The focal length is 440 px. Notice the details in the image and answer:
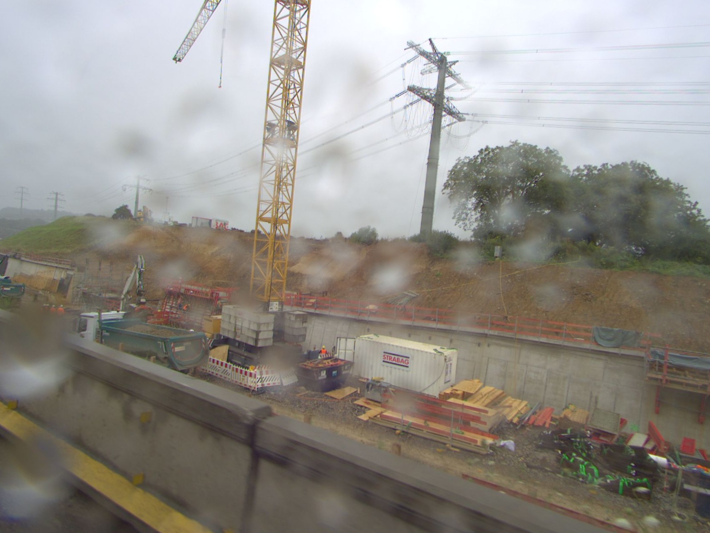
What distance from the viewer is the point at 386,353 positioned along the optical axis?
27345 mm

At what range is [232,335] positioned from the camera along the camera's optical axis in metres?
28.2

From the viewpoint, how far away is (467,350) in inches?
1273

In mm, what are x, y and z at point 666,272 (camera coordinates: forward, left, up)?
(35965, -25048, -441)

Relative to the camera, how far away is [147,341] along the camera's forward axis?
73.1 feet

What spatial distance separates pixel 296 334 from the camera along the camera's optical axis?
29.0 metres

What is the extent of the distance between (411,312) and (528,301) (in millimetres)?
9787

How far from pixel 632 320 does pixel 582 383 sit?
23.1 feet

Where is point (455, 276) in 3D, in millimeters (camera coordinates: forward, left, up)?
(42404, -9699, -918)

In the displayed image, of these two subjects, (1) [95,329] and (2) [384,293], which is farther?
(2) [384,293]

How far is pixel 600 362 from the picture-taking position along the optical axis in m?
27.9

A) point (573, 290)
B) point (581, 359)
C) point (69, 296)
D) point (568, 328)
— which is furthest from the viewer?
point (69, 296)

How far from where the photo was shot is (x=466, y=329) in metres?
32.2

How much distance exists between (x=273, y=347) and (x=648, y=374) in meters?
21.8

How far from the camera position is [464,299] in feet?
127

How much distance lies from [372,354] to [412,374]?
9.54 feet

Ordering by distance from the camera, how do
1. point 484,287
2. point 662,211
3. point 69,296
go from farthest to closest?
1. point 69,296
2. point 662,211
3. point 484,287

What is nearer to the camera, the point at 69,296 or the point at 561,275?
the point at 561,275

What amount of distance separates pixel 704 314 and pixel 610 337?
8.88m

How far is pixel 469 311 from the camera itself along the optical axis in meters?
36.8

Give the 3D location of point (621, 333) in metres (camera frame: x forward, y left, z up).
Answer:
(27.04, -16.24, -3.95)

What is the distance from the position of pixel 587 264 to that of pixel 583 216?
17.8 meters

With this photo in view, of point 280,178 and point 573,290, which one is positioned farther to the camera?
point 573,290
